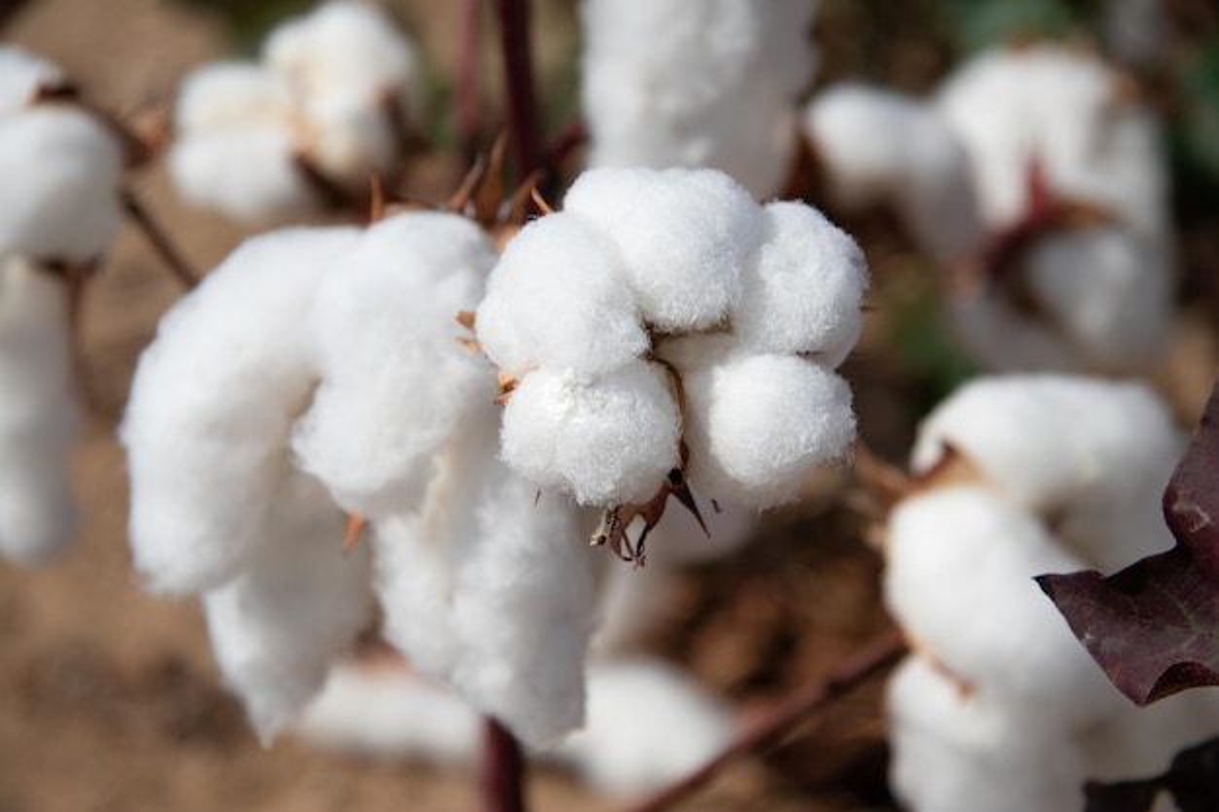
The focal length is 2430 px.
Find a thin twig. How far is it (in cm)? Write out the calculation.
Pixel: (158, 240)
Edge pixels: (123, 189), (193, 287)
Span in pixels = sqrt((193 - 123)^2 + (287 - 189)^2) = 120 px
Physical span ≈ 2.4 cm
Distance = focal length * physical span / span in pixels = 2430 * 2.4 / 120 = 48.6 cm
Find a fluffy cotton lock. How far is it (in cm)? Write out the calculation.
Pixel: (221, 411)
Edge pixels: (162, 590), (283, 232)
Span in pixels = sqrt((283 - 162)^2 + (590 - 232)^2) = 378 px
Physical span ≈ 6.0 cm
Distance = focal length * physical span / span in pixels = 2430 * 6.0 / 378 = 38.6 cm
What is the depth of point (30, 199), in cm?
44.5
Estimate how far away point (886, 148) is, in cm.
57.0
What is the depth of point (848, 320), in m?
0.337
